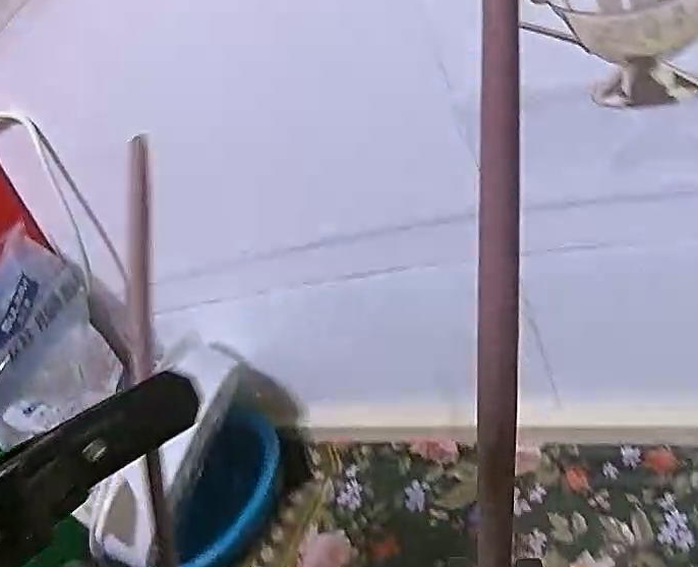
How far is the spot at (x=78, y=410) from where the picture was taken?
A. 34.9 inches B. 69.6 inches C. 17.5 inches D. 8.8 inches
C.
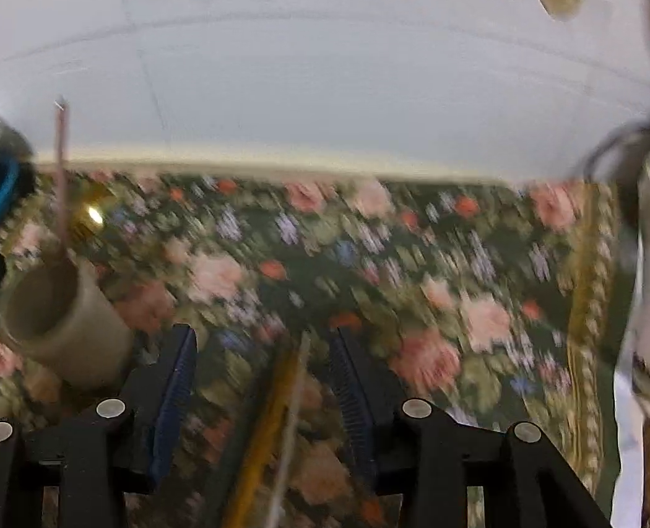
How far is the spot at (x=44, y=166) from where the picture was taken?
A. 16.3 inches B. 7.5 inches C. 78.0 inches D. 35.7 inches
A.
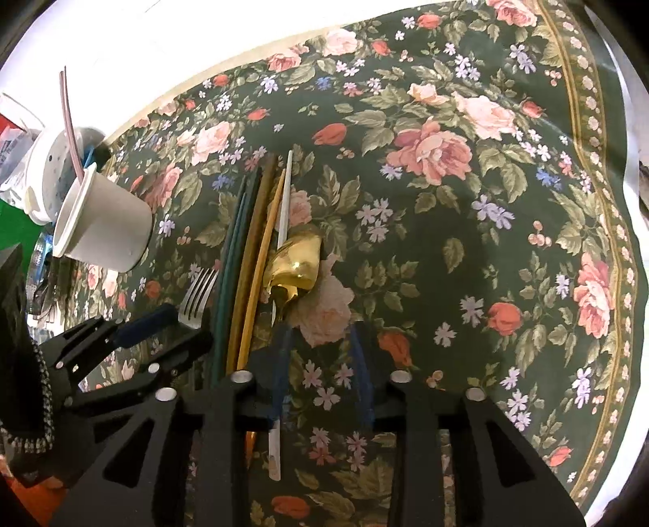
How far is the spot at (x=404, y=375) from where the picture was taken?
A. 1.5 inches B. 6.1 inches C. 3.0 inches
C.
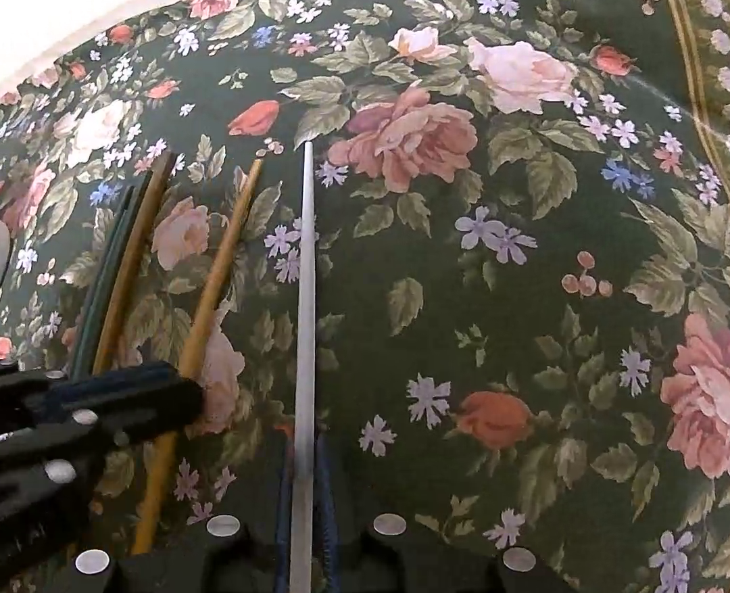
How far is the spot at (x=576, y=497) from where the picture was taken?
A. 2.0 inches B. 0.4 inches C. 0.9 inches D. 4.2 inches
D.
